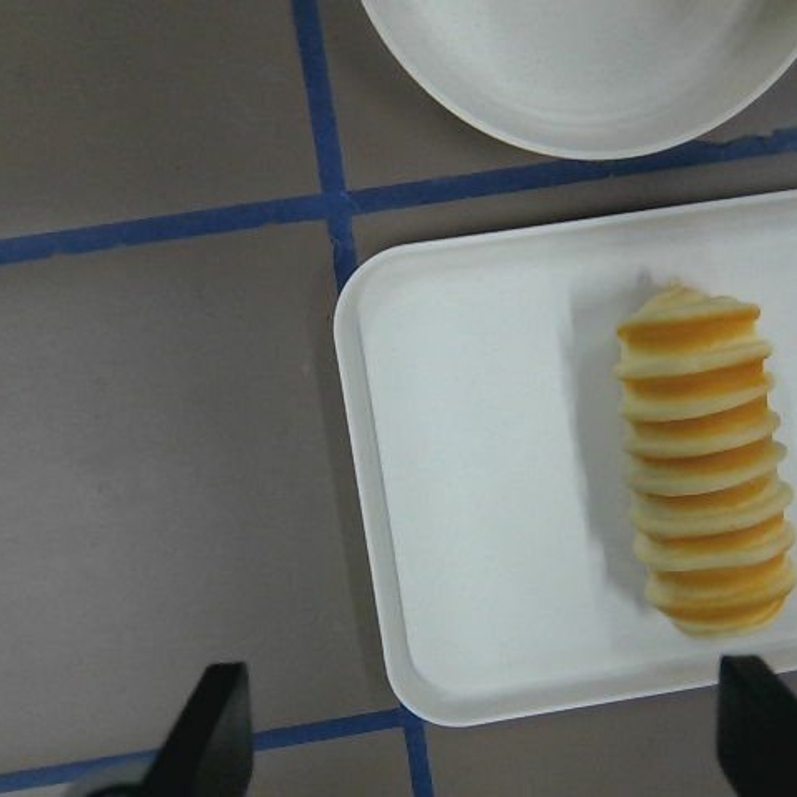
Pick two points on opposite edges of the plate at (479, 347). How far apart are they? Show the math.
Actual span: about 22.1 cm
Opposite edges: (636, 214), (702, 683)
Span in pixels = sqrt((702 - 636)^2 + (683 - 214)^2) = 474 px
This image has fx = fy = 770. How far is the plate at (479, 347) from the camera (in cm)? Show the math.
Distance from the camera = focal length * actual span / span in pixels = 770 * 22.1 / 474 = 35.9 cm
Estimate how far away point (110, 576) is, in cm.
34.6
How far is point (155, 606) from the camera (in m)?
0.350
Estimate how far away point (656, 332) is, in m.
0.306
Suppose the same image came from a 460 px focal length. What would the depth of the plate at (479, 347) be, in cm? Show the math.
Distance from the camera = focal length * actual span / span in pixels = 460 * 22.1 / 474 = 21.4 cm
